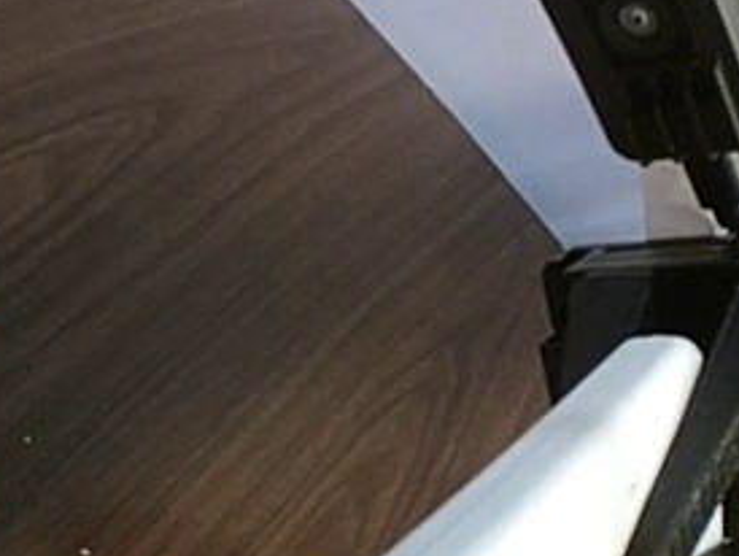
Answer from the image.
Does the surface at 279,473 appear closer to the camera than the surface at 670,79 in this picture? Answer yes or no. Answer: No
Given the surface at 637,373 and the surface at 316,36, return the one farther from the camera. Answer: The surface at 316,36 is further away.
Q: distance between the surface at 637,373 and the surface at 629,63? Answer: That's roughly 0.061 metres.
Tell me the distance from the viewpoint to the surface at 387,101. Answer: It's roughly 0.580 metres from the lens.
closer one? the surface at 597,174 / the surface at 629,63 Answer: Looks like the surface at 629,63.
